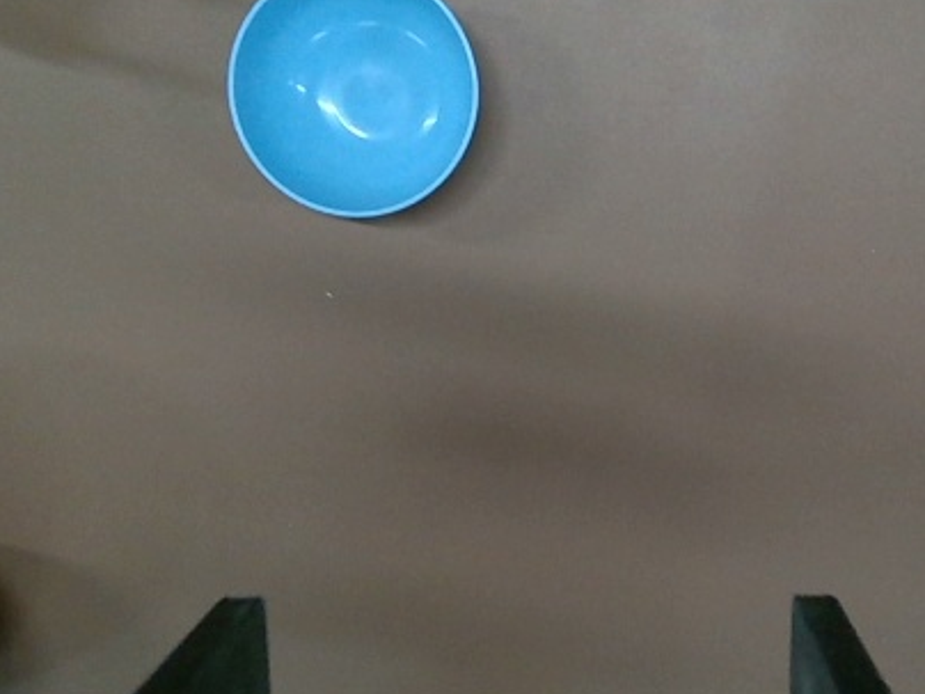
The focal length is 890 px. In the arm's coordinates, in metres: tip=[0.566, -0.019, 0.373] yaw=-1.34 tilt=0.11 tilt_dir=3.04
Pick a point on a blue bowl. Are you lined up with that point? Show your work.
Blue bowl: pixel (356, 83)
Going straight down, the gripper lands at: (593, 263)
Error right in the image ≈ -0.134 m
Error up in the image ≈ 0.107 m
Image right, in the arm's axes = (cos(yaw), sin(yaw)) = (cos(-1.34), sin(-1.34)) = (0.229, -0.973)
Image up, in the arm's axes = (-sin(yaw), cos(yaw)) = (0.973, 0.229)
Move = error right · image right + error up · image up = -0.134 · (0.229, -0.973) + 0.107 · (0.973, 0.229) = (0.073, 0.155) m
Target = tip + move = (0.566, -0.019) + (0.073, 0.155) = (0.639, 0.136) m
Distance to move = √(0.073² + 0.155²) = 0.171 m
Lined up (within 0.02 m)? 0.171 ≥ 0.02, so no
